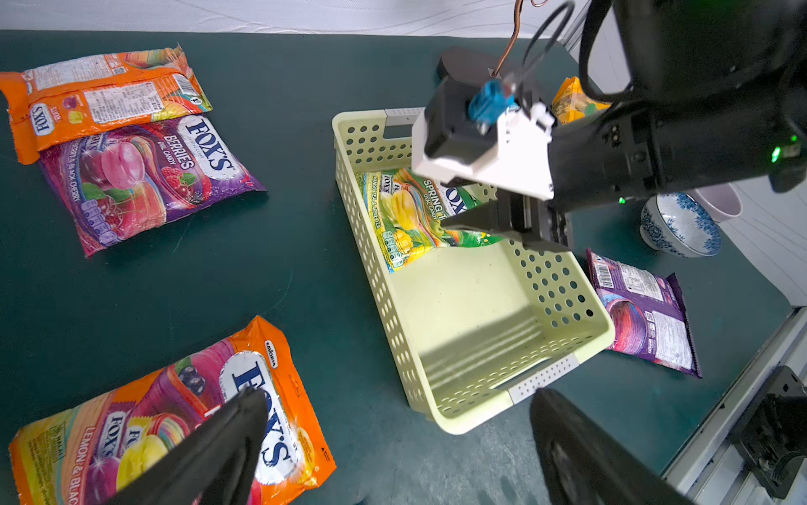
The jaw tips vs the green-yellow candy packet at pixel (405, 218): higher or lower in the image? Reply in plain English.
In the image, the jaw tips appear lower than the green-yellow candy packet at pixel (405, 218).

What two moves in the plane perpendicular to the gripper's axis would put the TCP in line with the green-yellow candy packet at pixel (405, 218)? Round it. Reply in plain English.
The alignment correction needed for the green-yellow candy packet at pixel (405, 218) in the gripper's frame is 1 cm right and 4 cm down.

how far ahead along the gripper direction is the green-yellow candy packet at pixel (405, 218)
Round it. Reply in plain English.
25 cm or so.

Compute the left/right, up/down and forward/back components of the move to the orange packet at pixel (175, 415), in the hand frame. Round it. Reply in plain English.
Travel 16 cm left, 11 cm down and 7 cm forward.

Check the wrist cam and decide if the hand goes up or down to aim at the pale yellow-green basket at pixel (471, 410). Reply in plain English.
Go down.

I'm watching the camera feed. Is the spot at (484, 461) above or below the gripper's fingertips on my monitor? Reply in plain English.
The spot at (484, 461) appears below the gripper's fingertips in the picture.

